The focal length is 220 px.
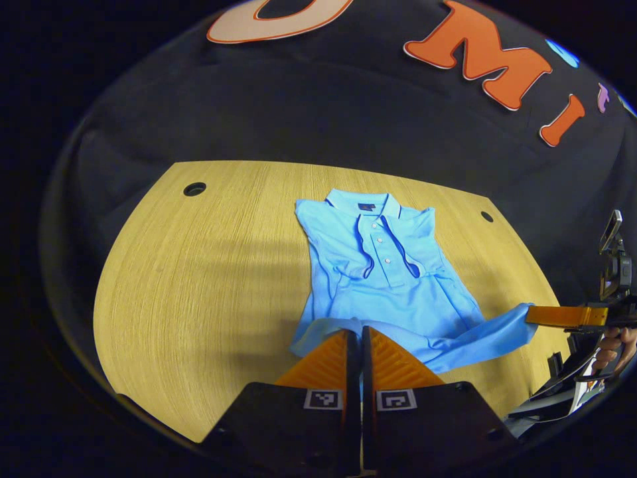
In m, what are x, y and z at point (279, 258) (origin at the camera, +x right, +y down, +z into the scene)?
(-0.058, 0.032, 0.310)

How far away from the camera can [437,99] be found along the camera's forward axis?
1.089 ft

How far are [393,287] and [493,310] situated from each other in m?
0.224

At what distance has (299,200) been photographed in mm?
409

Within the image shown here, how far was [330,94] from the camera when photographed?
349 mm

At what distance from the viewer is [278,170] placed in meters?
0.514

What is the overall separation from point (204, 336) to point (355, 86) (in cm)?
54.1

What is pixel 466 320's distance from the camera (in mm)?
231

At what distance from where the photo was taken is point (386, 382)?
75 millimetres

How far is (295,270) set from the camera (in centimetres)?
29.7

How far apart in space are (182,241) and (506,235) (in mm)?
819

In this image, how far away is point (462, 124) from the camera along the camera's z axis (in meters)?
0.364

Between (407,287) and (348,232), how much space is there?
0.146 meters

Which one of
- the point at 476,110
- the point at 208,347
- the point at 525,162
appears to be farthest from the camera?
the point at 525,162

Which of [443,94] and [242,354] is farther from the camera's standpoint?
[443,94]

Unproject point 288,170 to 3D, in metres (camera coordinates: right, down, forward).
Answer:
(-0.081, -0.196, 0.518)

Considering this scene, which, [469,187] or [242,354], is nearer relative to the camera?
[242,354]

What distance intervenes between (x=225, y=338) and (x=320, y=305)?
0.422 ft

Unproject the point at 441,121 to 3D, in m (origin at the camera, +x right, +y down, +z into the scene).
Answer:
(0.284, -0.339, 0.382)

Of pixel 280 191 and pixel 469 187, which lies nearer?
pixel 280 191

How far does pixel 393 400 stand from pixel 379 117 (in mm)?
530

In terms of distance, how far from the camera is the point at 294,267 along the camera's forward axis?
300mm

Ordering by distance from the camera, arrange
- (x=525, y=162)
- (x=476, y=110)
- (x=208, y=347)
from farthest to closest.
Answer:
1. (x=525, y=162)
2. (x=476, y=110)
3. (x=208, y=347)
